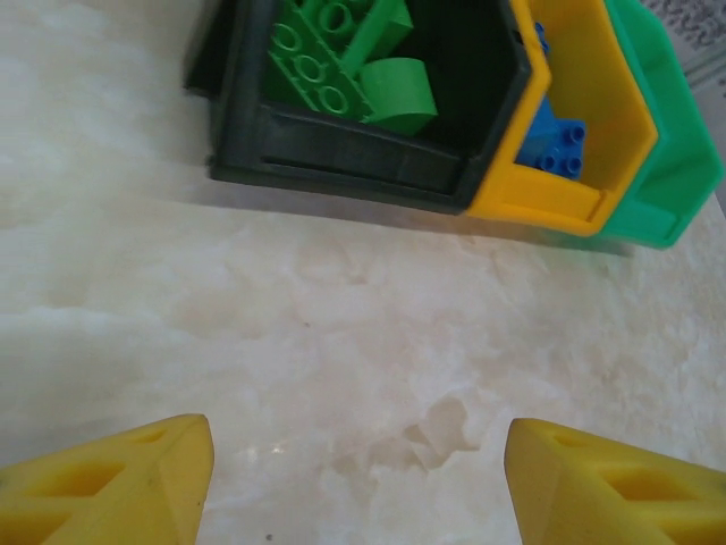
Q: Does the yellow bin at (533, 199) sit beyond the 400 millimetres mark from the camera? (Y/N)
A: N
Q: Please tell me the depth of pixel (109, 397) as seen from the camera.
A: about 132 millimetres
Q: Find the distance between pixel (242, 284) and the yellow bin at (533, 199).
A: about 157 millimetres
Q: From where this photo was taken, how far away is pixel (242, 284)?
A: about 167 millimetres
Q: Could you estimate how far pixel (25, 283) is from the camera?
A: about 129 millimetres
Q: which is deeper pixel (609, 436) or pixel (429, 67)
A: pixel (609, 436)
